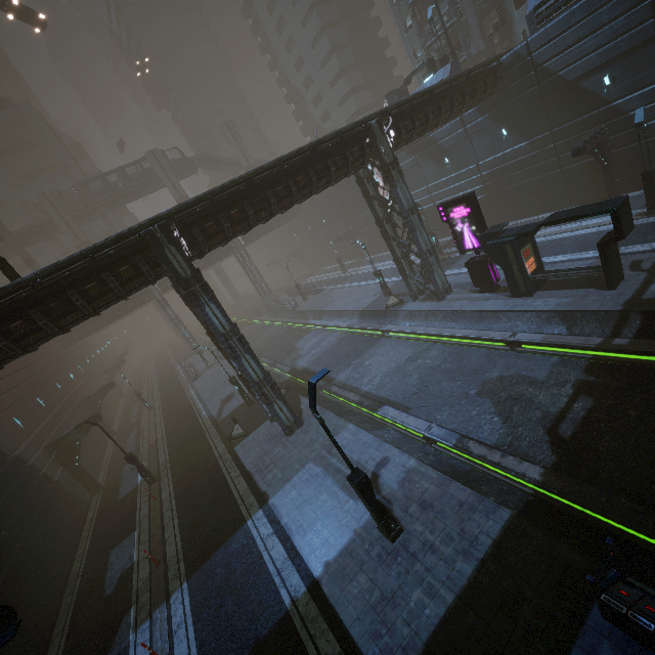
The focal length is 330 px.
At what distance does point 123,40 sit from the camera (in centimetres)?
6750

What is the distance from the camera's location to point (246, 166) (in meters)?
60.1

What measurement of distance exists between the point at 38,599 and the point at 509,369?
23315 mm

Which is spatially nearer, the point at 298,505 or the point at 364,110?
the point at 298,505

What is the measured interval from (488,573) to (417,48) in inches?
2074

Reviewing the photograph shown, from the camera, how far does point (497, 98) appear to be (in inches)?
982

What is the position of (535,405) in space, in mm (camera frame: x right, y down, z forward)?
(8118, 3052, 12766)

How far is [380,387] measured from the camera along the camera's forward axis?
19.3m

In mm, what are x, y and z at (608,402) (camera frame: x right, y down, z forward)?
(9758, 2613, 11375)

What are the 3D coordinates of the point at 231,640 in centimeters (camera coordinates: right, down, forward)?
(-283, 923, 967)

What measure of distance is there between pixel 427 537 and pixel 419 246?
16.8 m

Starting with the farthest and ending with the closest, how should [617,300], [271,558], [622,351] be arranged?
[617,300], [622,351], [271,558]

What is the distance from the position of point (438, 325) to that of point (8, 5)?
5535cm

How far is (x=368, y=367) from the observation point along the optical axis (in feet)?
72.2

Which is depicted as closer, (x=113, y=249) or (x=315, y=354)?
(x=113, y=249)

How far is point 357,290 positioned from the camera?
35938mm

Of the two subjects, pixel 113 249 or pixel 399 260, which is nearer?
pixel 113 249

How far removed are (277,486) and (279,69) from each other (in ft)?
237

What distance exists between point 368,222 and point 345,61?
91.2 feet

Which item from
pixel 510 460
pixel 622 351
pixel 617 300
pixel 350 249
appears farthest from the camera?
pixel 350 249

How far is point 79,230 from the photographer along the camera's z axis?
160ft

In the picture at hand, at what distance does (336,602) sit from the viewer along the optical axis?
29.9ft

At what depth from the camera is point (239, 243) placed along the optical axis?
165 feet
